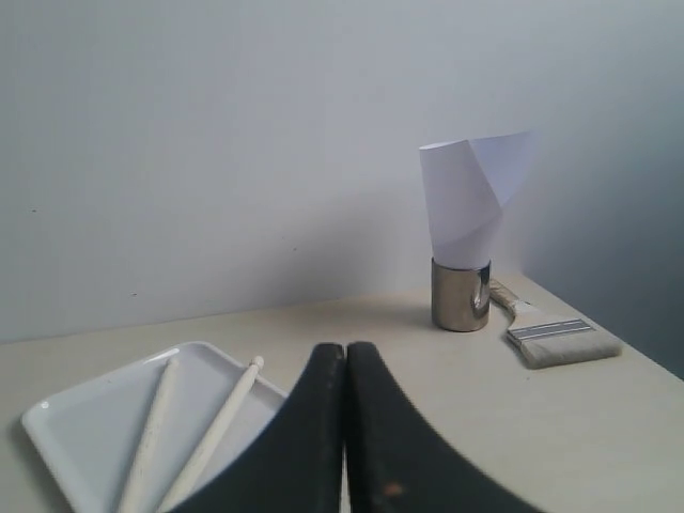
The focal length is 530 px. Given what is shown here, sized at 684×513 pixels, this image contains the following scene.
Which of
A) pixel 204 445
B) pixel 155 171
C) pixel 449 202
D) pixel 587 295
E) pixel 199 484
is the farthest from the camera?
pixel 587 295

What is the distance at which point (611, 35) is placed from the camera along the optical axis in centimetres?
66.8

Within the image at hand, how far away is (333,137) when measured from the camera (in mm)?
647

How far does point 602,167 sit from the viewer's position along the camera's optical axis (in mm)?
732

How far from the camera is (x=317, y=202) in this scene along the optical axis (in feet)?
2.209

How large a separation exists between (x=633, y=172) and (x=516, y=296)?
0.253m

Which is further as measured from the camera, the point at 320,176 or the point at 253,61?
the point at 320,176

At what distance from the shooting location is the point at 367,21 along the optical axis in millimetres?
607

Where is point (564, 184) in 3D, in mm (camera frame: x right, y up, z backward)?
(309, 71, -731)

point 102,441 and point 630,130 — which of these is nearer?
point 102,441

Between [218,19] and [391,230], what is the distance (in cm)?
33.0

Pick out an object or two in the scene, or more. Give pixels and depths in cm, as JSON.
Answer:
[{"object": "white paper cone", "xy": [462, 229], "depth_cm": 56.7}, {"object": "tray", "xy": [64, 429], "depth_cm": 49.0}, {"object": "flat brush", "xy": [550, 338], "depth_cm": 57.6}]

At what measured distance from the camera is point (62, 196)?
2.009ft

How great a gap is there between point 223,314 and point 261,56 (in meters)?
0.332

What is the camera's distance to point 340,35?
1.991 ft

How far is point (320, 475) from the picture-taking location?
0.069 meters

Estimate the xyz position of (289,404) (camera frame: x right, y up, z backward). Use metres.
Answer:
(-0.009, -0.028, -0.089)

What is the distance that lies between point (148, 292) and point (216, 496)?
652 millimetres
